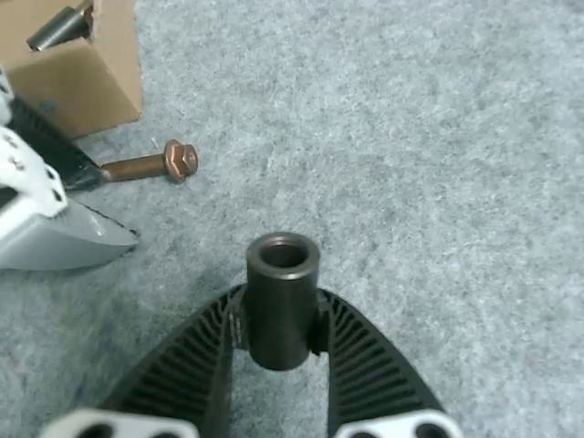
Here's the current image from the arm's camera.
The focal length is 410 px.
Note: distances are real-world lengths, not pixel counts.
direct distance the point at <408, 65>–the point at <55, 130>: 7in.
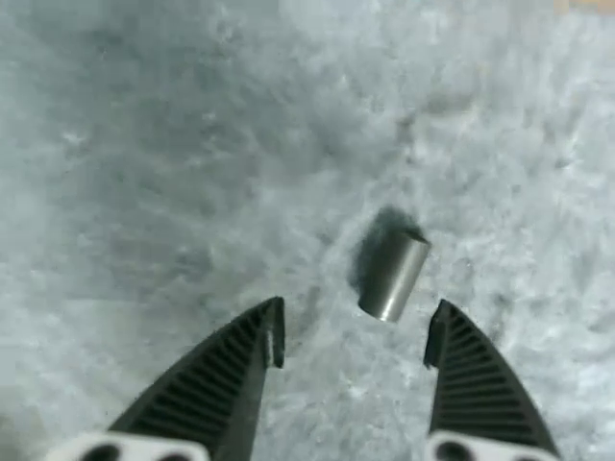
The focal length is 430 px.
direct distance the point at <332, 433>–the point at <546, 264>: 4in.
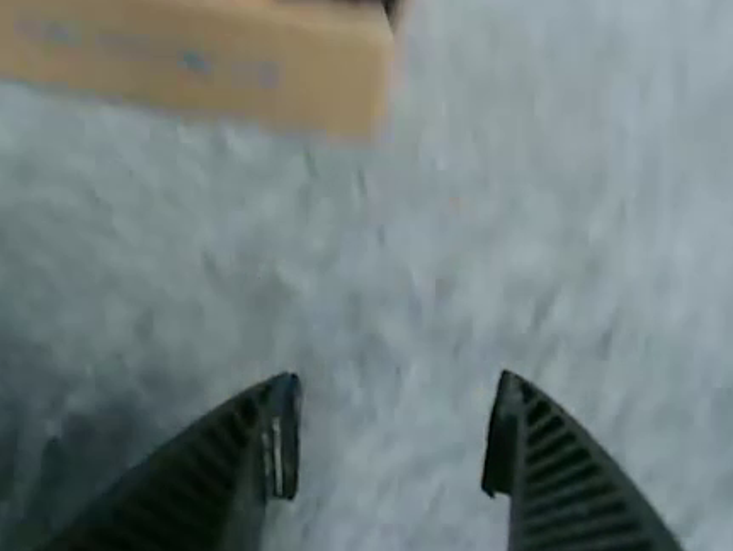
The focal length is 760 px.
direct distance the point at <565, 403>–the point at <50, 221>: 6in.
